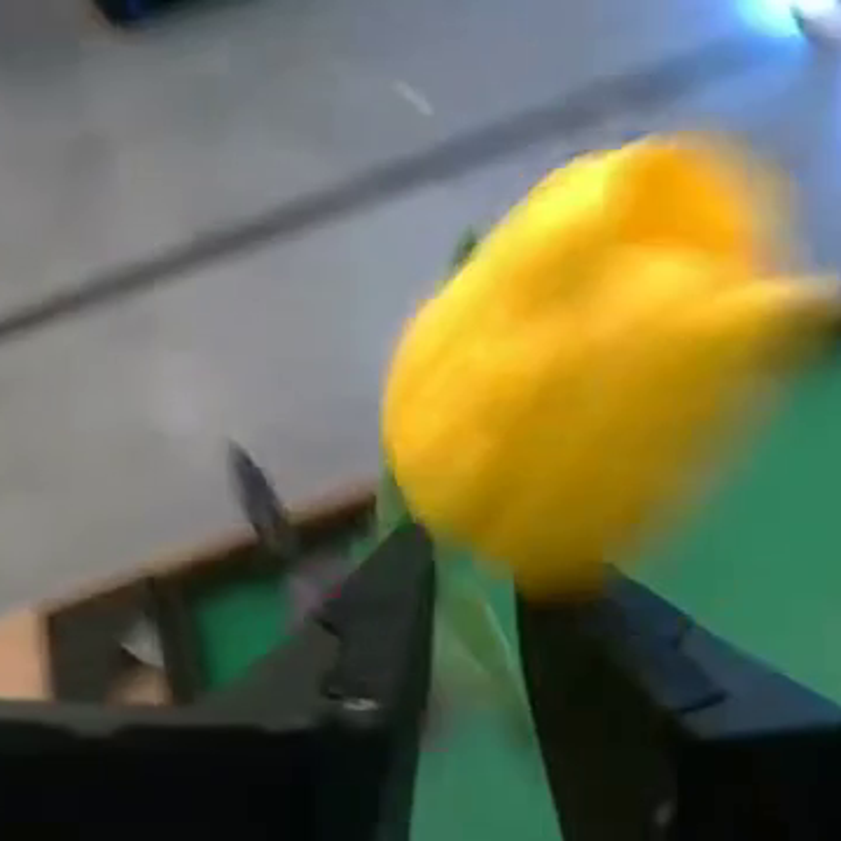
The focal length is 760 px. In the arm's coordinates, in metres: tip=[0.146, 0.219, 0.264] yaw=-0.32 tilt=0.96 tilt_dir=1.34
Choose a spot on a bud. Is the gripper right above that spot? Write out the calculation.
Bud: pixel (589, 384)
Spot straight below the gripper: (455, 559)
Gap right in the picture ~ 0.015 m
Gap up in the picture ~ 0.001 m
Picture right, in the arm's axes = (cos(yaw), sin(yaw)) = (cos(-0.32), sin(-0.32)) = (0.949, -0.315)
Picture up, in the arm's axes = (-sin(yaw), cos(yaw)) = (0.315, 0.949)
Move = gap right * picture right + gap up * picture up = 0.015 * (0.949, -0.315) + 0.001 * (0.315, 0.949) = (0.015, -0.004) m
New position = tip + move = (0.146, 0.219) + (0.015, -0.004) = (0.161, 0.215) m
Distance to move = sqrt(0.015**2 + (-0.004)**2) = 0.016 m
Lined up (within 0.02 m)? 0.016 < 0.02, so yes
